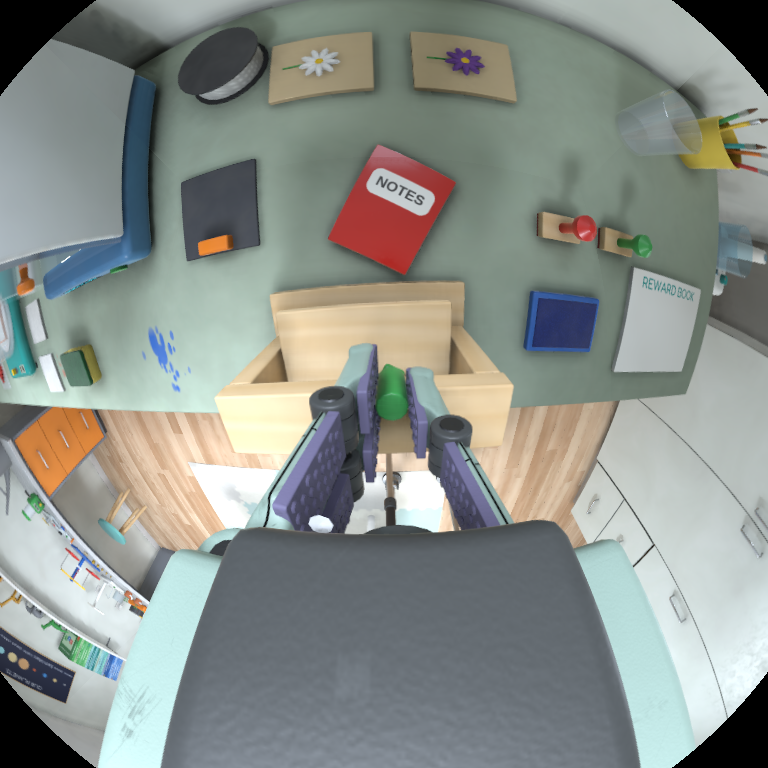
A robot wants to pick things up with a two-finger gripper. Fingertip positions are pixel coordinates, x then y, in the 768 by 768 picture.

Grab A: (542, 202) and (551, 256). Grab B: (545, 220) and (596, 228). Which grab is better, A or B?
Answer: B

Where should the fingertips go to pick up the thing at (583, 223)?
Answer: [[569, 205], [574, 250]]

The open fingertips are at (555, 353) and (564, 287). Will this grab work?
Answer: Yes

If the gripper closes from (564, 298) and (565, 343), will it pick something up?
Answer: No

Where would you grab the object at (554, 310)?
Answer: [[555, 356], [565, 285]]

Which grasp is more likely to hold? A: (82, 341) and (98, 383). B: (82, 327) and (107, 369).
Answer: A

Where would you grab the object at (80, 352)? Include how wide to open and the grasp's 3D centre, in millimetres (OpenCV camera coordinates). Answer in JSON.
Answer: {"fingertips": [[75, 343], [99, 383]], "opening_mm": 90, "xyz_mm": [-519, -36, 313]}

